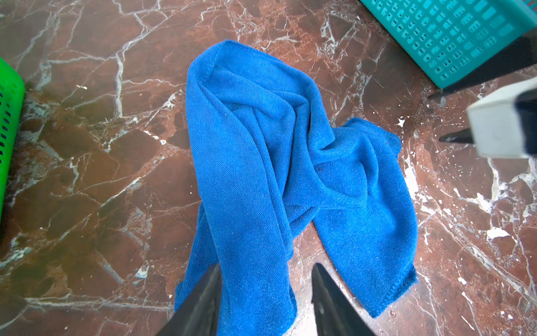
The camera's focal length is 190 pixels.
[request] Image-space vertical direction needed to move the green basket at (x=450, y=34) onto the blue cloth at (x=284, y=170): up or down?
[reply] down
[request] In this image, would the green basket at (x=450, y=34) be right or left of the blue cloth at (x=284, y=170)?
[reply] right
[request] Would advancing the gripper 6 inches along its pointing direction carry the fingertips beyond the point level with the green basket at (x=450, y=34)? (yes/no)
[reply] no
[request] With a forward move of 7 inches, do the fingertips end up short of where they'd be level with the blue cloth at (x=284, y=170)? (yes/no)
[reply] no
